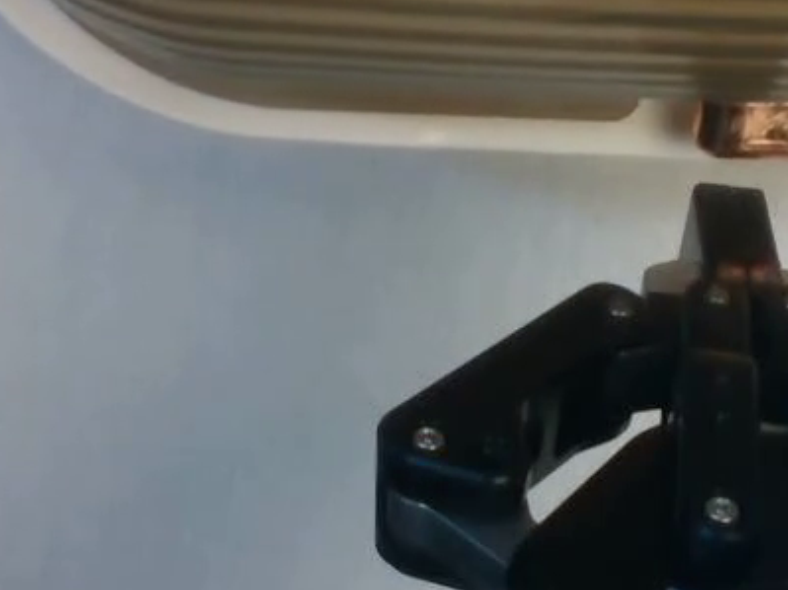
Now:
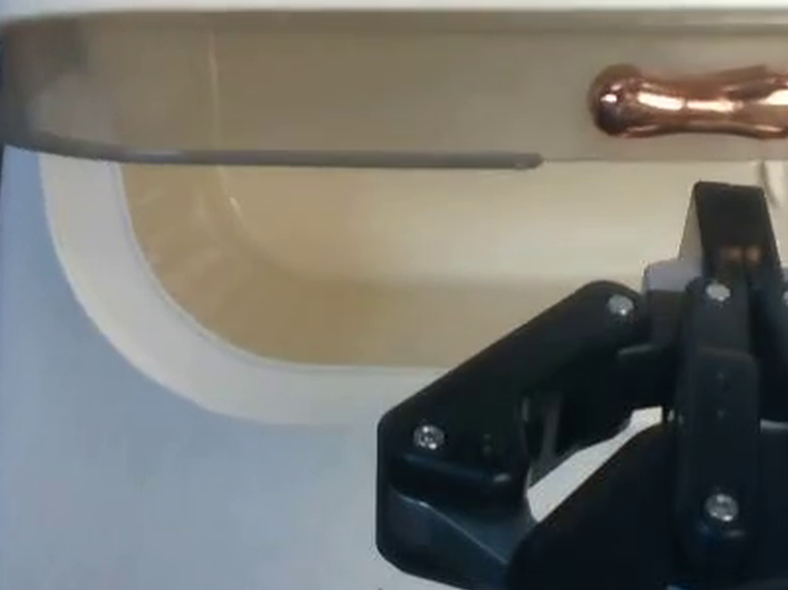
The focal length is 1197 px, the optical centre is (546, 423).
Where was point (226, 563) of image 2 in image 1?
[192, 378]
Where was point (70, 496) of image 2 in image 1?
out of view
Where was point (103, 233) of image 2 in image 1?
out of view
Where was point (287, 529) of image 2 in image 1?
[273, 335]
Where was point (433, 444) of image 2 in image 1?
moved
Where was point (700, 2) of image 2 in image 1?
out of view
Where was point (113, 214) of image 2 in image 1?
out of view
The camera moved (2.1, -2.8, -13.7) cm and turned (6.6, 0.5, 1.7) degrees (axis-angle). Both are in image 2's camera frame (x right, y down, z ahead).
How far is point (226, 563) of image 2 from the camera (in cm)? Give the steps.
In image 1: (192, 378)
Lens distortion: small
Corrected for the turn = (192, 378) rotated by (-6.6, -0.5, -1.7) degrees = (180, 527)
Shift in x = 180 - 226 = -46 px
Pixels from centre = 180 - 546 = -366 px
Depth = (focal length · move right - pixels from centre · move ahead) / shift = (1197 · 2.1 - (-366) · (-13.7)) / (-46) = (2513.7 - 5014.2) / (-46) = -2500.5 / (-46) = 54.4 cm
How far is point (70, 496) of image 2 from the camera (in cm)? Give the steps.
In image 1: out of view, so can't triangulate
Depth ≈ 54.0 cm
